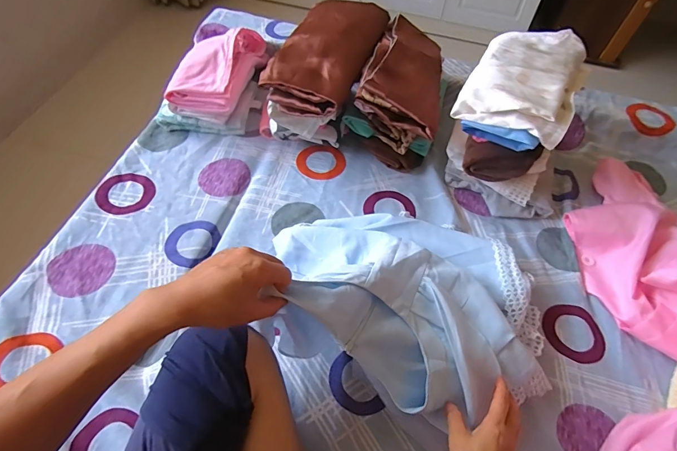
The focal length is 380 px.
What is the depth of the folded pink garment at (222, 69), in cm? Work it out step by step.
Edge pixels: (245, 27), (185, 115)
Actual size ≈ 21.7 cm
Size in pixels = √((245 - 185)² + (115 - 27)²) = 107 px
Distance from the camera = focal length × actual size / size in pixels = 380 × 21.7 / 107 = 77.1 cm
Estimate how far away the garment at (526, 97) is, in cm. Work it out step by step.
Edge pixels: (569, 29), (534, 136)
Actual size ≈ 18.7 cm
Size in pixels = √((569 - 534)² + (136 - 29)²) = 113 px
Distance from the camera = focal length × actual size / size in pixels = 380 × 18.7 / 113 = 62.9 cm
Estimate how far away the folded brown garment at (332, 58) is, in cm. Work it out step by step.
Edge pixels: (357, 1), (289, 112)
Actual size ≈ 23.7 cm
Size in pixels = √((357 - 289)² + (112 - 1)²) = 130 px
Distance from the camera = focal length × actual size / size in pixels = 380 × 23.7 / 130 = 69.3 cm
